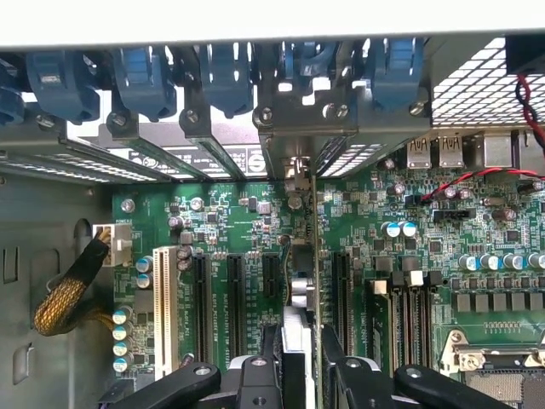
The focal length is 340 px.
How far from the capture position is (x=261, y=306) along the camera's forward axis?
200 millimetres

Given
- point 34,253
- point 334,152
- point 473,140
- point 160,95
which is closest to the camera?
point 160,95

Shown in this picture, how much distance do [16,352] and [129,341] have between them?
0.217ft

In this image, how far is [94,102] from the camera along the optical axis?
8.6 centimetres

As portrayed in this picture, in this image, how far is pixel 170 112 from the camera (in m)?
0.09

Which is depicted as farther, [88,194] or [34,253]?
[88,194]

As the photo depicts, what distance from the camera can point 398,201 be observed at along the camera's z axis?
7.88 inches

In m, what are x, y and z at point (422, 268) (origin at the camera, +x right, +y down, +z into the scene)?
(0.090, 0.036, 0.199)

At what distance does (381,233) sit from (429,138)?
0.06 m

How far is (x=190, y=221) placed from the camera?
0.20m

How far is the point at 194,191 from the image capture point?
20.2 centimetres

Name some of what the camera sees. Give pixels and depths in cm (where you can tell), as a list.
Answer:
- motherboard (230, 222): 20.1 cm
- gpu (299, 290)

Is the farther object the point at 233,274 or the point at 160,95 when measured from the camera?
the point at 233,274

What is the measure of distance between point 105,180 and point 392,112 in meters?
0.15

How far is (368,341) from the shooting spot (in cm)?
19.7

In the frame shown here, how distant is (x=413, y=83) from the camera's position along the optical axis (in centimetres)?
7.8

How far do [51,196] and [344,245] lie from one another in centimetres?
15.7

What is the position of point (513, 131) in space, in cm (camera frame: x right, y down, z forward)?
(12.6, -4.0, 17.3)
